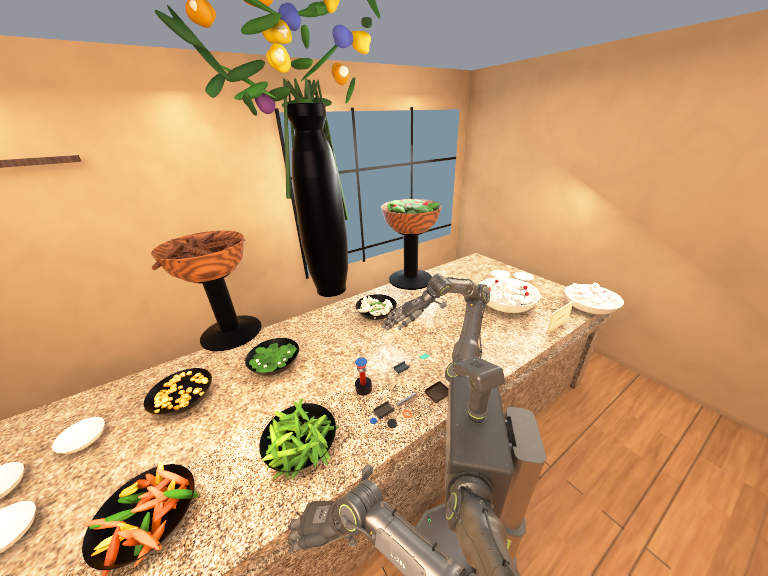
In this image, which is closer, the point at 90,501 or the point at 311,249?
the point at 90,501

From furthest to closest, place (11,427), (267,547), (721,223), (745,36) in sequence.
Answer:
(721,223)
(745,36)
(11,427)
(267,547)

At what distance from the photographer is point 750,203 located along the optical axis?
82.45 inches

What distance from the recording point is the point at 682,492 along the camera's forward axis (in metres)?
2.057

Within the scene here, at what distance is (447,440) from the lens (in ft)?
3.604

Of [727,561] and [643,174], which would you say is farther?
[643,174]

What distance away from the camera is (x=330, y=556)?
1.532m

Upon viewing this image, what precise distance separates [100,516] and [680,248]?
4.017 meters

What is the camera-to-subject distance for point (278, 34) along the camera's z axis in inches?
73.84

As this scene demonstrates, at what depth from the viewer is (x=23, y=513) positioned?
1.227 m

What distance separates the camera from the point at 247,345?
7.063ft

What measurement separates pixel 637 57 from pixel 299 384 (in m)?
3.542

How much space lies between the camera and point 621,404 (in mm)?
2700

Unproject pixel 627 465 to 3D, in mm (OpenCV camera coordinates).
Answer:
(1837, 1339, 2229)

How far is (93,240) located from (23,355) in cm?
104.7

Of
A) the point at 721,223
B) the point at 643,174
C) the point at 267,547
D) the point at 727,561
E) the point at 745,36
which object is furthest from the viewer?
the point at 643,174

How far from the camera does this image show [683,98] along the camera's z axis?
220.9 cm

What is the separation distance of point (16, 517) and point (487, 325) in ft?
8.566

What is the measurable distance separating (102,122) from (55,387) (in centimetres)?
216.6

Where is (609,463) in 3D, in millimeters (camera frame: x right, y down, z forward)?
(1715, 1335, 2247)

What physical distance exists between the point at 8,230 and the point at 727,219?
509.7 cm

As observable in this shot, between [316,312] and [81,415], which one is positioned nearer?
[81,415]

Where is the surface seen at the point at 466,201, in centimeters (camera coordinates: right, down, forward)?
(117.2, -122.9, 419.8)
